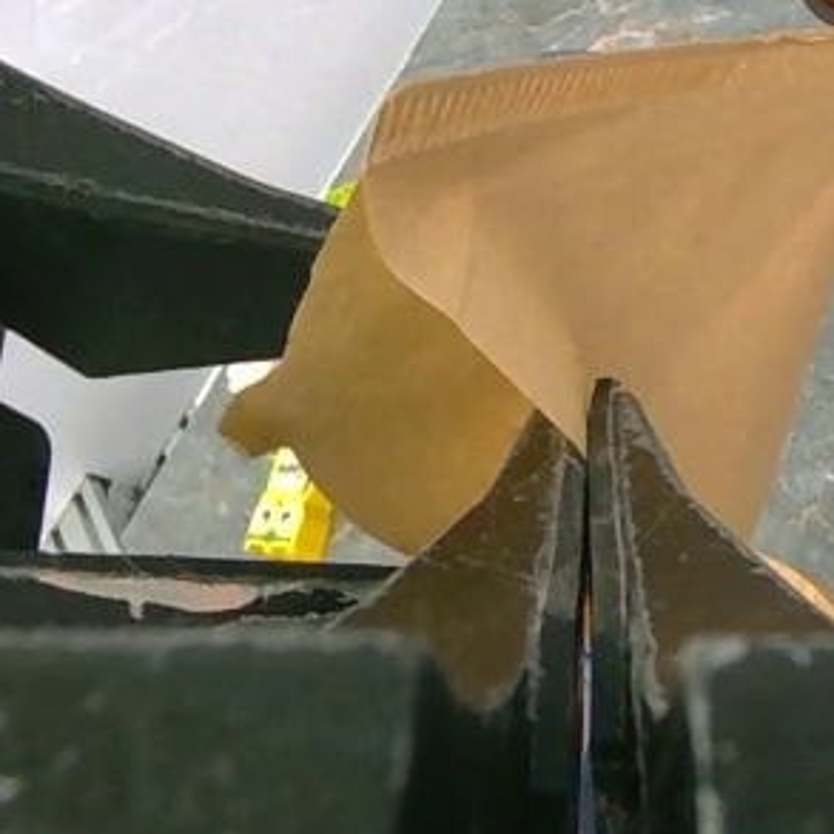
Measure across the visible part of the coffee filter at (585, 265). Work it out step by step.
Physical span ≈ 6.0 cm
Opposite edges: (355, 193), (814, 338)
Span in pixels = √((814 − 355)² + (338 − 193)²) = 481 px
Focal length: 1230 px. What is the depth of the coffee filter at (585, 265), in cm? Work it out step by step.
Depth = focal length × physical span / span in pixels = 1230 × 6.0 / 481 = 15.3 cm
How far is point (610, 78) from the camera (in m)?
0.144
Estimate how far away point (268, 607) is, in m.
0.138
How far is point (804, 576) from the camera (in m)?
0.420
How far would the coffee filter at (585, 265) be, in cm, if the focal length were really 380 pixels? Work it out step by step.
Depth = focal length × physical span / span in pixels = 380 × 6.0 / 481 = 4.7 cm
